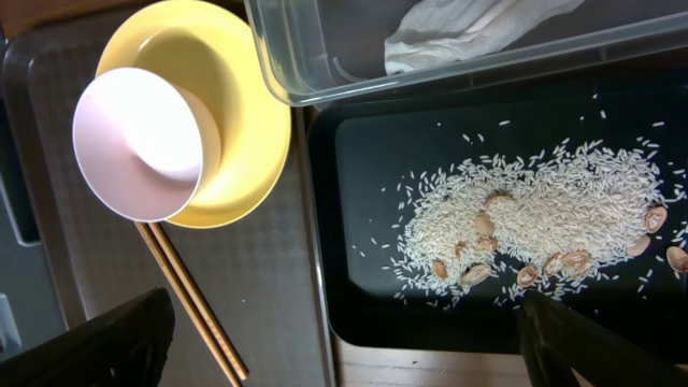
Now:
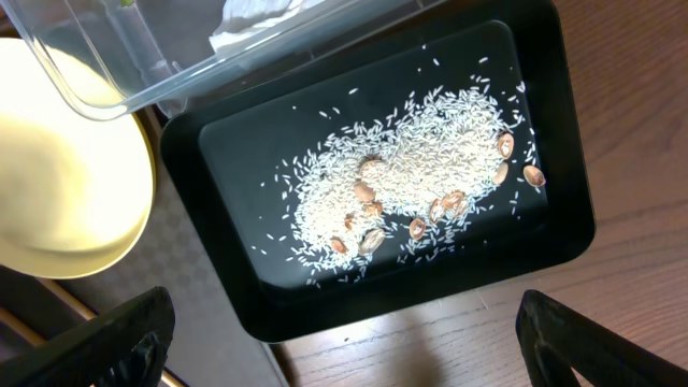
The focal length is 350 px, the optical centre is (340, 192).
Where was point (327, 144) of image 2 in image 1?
[460, 168]
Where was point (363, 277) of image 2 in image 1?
[453, 308]
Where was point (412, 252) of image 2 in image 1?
[512, 297]
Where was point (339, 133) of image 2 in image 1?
[476, 161]
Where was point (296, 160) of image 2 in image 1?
[424, 175]
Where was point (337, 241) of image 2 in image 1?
[439, 264]
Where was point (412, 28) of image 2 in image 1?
[589, 75]
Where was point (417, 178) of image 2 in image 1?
[545, 227]
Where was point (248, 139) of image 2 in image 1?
[384, 143]
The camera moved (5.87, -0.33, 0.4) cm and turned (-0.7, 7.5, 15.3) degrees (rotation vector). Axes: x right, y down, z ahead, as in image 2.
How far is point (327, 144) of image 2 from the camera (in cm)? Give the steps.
Same point in image 1: (460, 168)
Lens distortion: small
Corrected for the turn = (460, 168) rotated by (0.7, -7.5, -15.3) degrees = (401, 141)
Parallax in x = 401 - 327 = 74 px
Pixels from centre = 401 - 340 = 61 px
Depth = (focal length * move right - pixels from centre * move ahead) / parallax = (350 * 5.87 - 61 * 0.4) / 74 = (2054.5 - 24.4) / 74 = 2030.1 / 74 = 27.4 cm
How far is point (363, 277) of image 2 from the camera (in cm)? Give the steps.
Same point in image 1: (453, 308)
Lens distortion: small
Corrected for the turn = (453, 308) rotated by (0.7, -7.5, -15.3) degrees = (429, 273)
Parallax in x = 429 - 363 = 66 px
Pixels from centre = 429 - 340 = 89 px
Depth = (focal length * move right - pixels from centre * move ahead) / parallax = (350 * 5.87 - 89 * 0.4) / 66 = (2054.5 - 35.6) / 66 = 2018.9 / 66 = 30.6 cm
